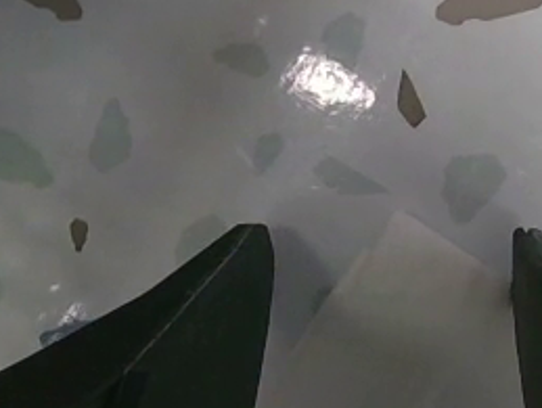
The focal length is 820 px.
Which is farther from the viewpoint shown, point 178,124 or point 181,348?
point 178,124

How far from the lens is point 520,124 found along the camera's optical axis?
0.492 feet

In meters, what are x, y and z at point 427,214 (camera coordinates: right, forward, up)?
(0.030, 0.155, -0.002)

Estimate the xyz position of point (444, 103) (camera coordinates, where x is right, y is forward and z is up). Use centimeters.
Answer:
(3.3, 15.3, 1.9)

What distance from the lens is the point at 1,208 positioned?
0.567 feet

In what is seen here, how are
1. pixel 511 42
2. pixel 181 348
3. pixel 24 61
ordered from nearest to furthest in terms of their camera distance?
pixel 181 348, pixel 511 42, pixel 24 61

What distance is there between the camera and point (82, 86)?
168mm

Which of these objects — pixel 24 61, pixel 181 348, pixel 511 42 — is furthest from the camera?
pixel 24 61

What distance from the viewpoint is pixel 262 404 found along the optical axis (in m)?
0.164

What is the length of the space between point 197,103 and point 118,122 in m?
0.016

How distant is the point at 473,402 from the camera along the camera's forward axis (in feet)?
0.510

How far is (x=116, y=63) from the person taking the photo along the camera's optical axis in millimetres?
166

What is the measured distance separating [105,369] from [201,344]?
0.019 m

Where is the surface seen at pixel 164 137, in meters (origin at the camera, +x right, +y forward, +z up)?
(-0.020, 0.165, 0.013)

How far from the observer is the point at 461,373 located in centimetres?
15.5

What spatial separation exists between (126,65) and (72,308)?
0.158ft

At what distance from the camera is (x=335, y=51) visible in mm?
157

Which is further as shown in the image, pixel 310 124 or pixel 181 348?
pixel 310 124

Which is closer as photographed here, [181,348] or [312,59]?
[181,348]

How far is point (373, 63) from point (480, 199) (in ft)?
0.109

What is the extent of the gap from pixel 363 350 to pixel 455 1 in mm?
69

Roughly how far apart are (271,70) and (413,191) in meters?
0.036

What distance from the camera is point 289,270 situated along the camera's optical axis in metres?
0.161
